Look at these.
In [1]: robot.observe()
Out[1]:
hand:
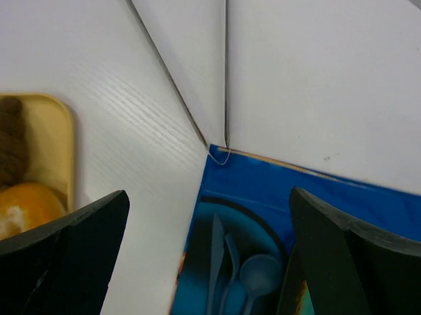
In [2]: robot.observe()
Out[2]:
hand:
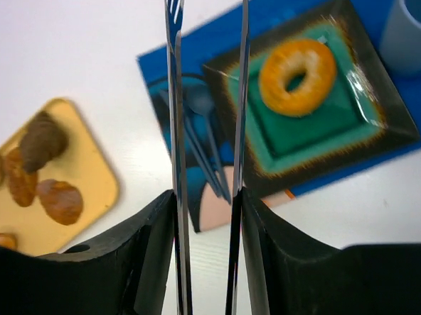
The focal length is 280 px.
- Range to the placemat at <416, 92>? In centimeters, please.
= 32.3
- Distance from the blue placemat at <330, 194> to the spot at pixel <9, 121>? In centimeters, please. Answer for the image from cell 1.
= 30.6
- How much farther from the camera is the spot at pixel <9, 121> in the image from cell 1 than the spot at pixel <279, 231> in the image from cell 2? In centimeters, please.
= 16.7
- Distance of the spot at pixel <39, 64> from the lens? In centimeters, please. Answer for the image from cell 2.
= 51.1
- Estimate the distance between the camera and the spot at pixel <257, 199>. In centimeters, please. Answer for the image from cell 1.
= 27.2
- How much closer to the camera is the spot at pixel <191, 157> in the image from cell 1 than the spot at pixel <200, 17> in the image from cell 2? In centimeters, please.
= 14.3
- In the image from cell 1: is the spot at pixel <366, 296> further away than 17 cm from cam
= No.
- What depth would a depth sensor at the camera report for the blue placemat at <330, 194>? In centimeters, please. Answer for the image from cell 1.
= 27.1
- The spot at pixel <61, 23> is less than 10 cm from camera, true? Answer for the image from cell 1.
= No.
